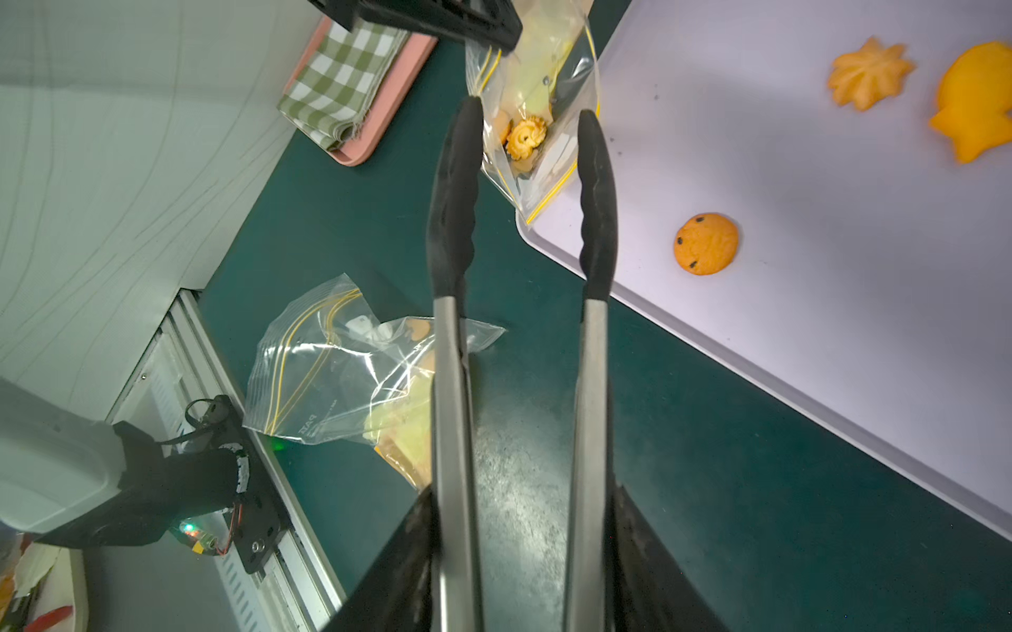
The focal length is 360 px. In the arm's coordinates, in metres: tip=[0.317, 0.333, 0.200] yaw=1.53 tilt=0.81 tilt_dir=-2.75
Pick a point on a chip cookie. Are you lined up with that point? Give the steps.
Chip cookie: pixel (706, 243)
Where the gripper would land if it went straight down: (521, 510)
Error right in the picture ≈ 0.068 m
Error up in the picture ≈ 0.132 m
Picture right, in the arm's axes = (cos(yaw), sin(yaw)) = (cos(1.53), sin(1.53)) = (0.041, 0.999)
Picture up, in the arm's axes = (-sin(yaw), cos(yaw)) = (-0.999, 0.041)
Move = error right × picture right + error up × picture up = 0.068 × (0.041, 0.999) + 0.132 × (-0.999, 0.041) = (-0.129, 0.073) m
New position = tip + move = (0.317, 0.333) + (-0.129, 0.073) = (0.188, 0.406) m
Length of the move = √((-0.129)² + 0.073²) = 0.148 m
Lined up (within 0.02 m)? 0.148 ≥ 0.02, so no
